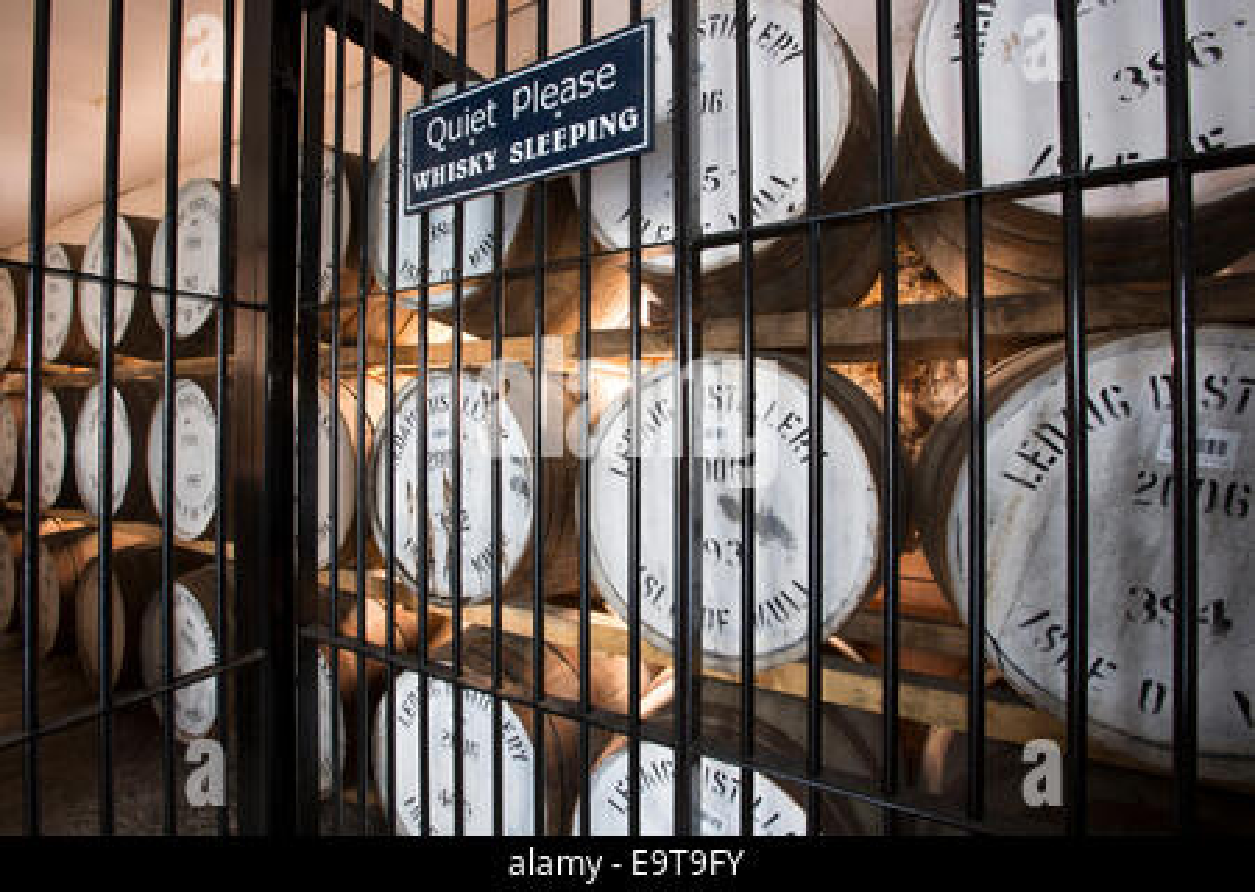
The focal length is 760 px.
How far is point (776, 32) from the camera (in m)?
1.37
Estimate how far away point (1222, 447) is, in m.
1.04
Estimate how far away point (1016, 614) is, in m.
1.16
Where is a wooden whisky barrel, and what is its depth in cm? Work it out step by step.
Location: (726, 505)
Edge pixels: (592, 556), (879, 461)
Size in the image = sqrt((879 - 592)**2 + (556 - 461)**2) = 302 px
Physical size ~ 54.0 cm
Depth = focal length * physical size / size in the image = 760 * 54.0 / 302 = 135.9 cm
